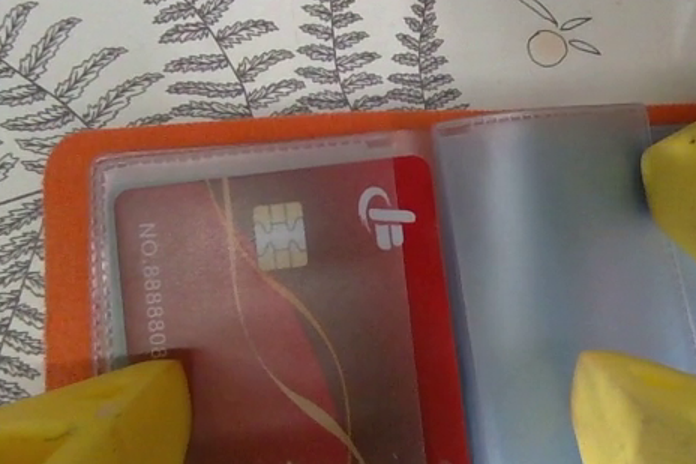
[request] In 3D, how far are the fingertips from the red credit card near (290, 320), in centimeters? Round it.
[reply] About 2 centimeters
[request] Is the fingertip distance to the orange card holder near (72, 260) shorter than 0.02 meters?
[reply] No
